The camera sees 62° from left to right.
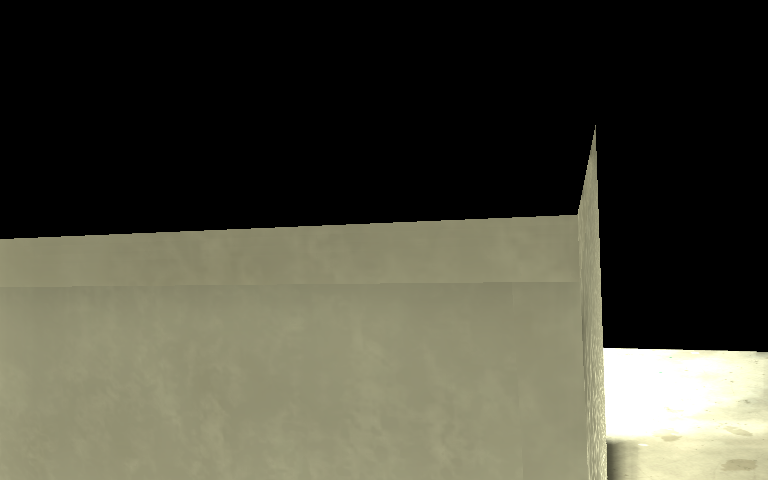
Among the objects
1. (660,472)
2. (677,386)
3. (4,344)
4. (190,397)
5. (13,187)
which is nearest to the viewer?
(190,397)

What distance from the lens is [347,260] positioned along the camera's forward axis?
106.0 centimetres

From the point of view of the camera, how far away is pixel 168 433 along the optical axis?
49.36 inches

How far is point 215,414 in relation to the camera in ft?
3.96

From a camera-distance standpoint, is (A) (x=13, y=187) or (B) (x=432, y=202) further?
(A) (x=13, y=187)

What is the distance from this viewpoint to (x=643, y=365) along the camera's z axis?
704.7 cm

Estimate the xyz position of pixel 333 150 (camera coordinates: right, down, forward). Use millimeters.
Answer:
(-382, -677, 4852)

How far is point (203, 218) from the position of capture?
1315 mm

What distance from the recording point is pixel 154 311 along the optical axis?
120.6 centimetres

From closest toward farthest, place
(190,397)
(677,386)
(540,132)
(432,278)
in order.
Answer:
1. (432,278)
2. (190,397)
3. (540,132)
4. (677,386)

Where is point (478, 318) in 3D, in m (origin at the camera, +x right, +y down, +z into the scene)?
(0.149, 0.123, 1.008)

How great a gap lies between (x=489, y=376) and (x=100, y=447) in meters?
0.83

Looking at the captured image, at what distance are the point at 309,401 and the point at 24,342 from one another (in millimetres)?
645

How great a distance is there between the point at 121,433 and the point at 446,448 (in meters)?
0.67

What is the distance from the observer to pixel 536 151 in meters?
2.46

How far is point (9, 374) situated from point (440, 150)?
2.31m

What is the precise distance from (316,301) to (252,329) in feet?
0.46

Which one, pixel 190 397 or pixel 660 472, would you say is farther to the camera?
pixel 660 472

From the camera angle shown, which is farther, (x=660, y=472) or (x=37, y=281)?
(x=660, y=472)

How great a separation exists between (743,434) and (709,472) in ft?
2.46

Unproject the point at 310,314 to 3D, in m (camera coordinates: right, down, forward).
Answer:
(-0.126, 0.128, 1.102)

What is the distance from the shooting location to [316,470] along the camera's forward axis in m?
1.16

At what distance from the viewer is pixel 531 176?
60.46 inches
